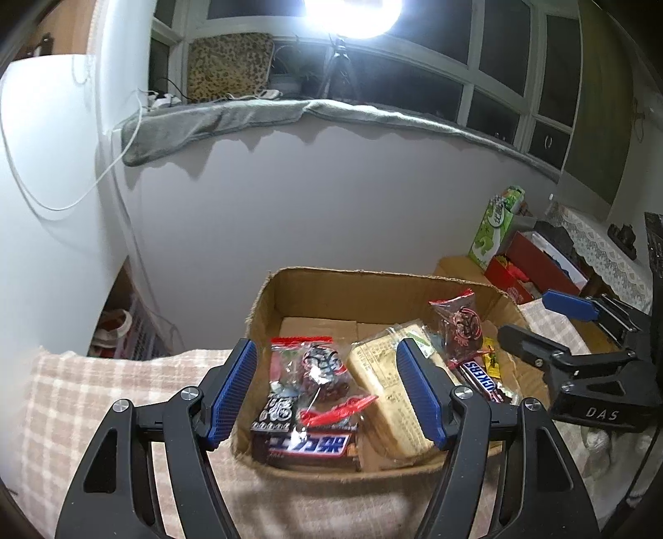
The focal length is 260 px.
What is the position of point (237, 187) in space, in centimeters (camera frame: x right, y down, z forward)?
(-19.7, -19.6, 51.5)

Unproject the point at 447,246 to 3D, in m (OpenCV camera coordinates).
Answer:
(0.417, -0.103, 0.812)

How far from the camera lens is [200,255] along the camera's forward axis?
1.944 ft

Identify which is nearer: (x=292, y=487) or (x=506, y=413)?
(x=506, y=413)

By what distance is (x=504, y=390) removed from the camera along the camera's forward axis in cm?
18.8

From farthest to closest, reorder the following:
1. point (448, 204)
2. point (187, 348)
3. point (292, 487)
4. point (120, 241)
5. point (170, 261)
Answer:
point (187, 348) > point (448, 204) > point (170, 261) > point (120, 241) > point (292, 487)

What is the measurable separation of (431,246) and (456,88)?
3.904ft

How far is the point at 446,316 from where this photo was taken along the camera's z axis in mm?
228

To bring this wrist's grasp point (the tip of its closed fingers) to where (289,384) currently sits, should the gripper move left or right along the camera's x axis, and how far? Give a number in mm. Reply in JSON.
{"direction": "left", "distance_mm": 28}

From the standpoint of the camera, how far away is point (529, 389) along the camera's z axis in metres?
0.173

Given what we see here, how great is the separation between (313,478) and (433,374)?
0.087m

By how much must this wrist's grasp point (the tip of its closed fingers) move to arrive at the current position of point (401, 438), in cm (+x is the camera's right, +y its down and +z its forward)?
(5.1, 7.7, 1.5)

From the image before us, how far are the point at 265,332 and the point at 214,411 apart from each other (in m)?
0.146

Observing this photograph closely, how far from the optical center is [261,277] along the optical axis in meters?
0.685

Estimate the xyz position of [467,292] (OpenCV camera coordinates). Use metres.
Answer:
(0.150, 0.018, 0.244)

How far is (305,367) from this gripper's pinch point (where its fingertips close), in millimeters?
50

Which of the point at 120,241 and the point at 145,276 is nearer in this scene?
the point at 120,241

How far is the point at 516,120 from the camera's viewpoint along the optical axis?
1.284m

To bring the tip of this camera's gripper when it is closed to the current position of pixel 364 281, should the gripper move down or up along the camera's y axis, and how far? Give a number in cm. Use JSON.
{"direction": "up", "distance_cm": 3.0}

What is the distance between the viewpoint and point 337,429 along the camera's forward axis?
157 mm

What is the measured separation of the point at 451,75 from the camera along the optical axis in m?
1.023

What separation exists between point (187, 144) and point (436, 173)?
2.036ft

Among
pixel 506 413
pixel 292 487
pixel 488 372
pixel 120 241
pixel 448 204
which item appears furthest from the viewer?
pixel 448 204

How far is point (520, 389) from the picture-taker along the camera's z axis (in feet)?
0.609

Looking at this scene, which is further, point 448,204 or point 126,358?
point 448,204

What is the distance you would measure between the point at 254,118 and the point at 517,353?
0.538 meters

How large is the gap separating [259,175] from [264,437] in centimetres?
50.2
